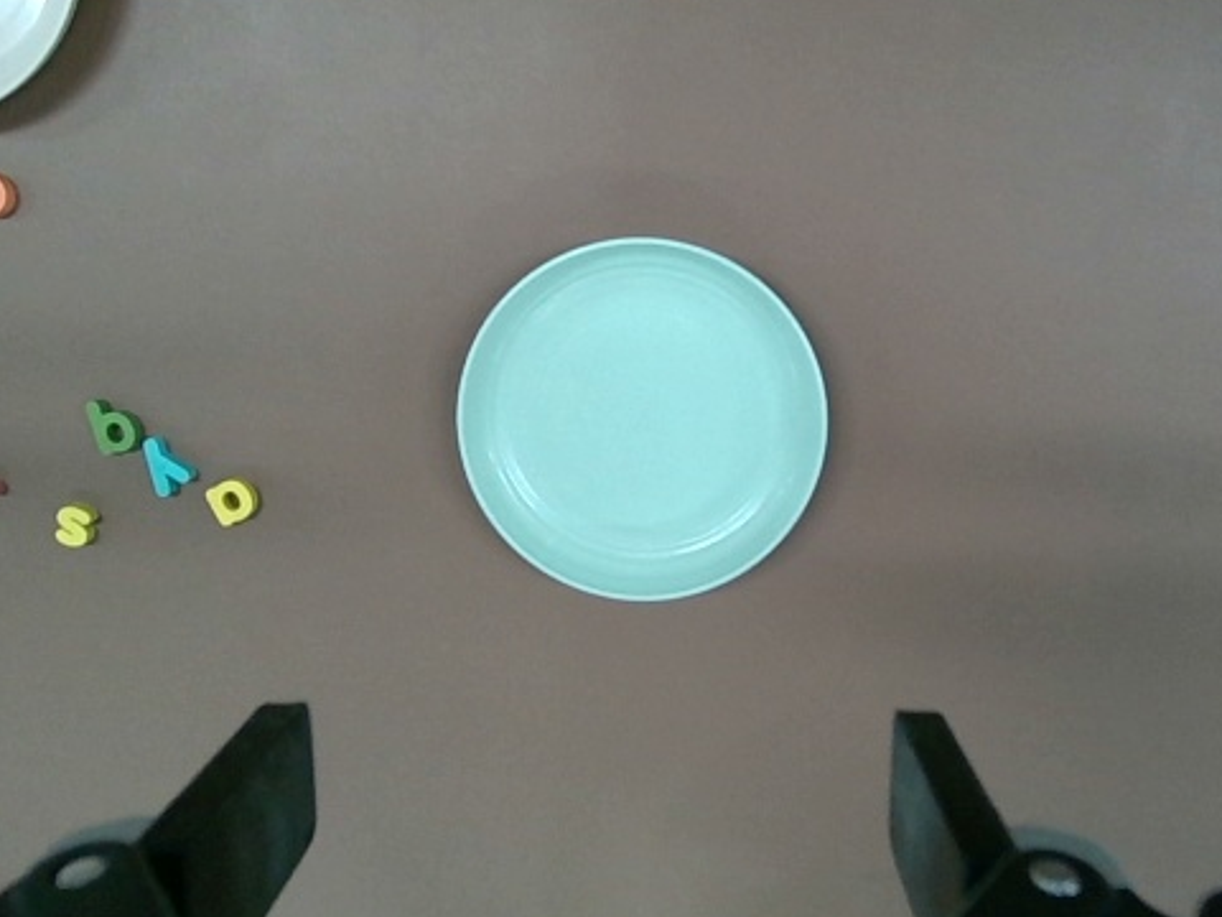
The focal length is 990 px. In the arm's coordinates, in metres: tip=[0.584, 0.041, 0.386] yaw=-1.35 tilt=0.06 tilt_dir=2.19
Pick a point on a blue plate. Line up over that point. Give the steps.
Blue plate: at (645, 401)
Where the gripper would land: (689, 383)
Error right in the image ≈ -0.025 m
Error up in the image ≈ -0.010 m
Image right, in the arm's axes = (cos(yaw), sin(yaw)) = (cos(-1.35), sin(-1.35)) = (0.219, -0.976)
Image up, in the arm's axes = (-sin(yaw), cos(yaw)) = (0.976, 0.219)
Move = error right × image right + error up × image up = -0.025 × (0.219, -0.976) + (-0.010) × (0.976, 0.219) = (-0.015, 0.022) m
Goal = tip + move = (0.584, 0.041) + (-0.015, 0.022) = (0.569, 0.063) m
Distance to move = √((-0.015)² + 0.022²) = 0.027 m
Lined up already (within 0.02 m)? 0.027 ≥ 0.02, so no
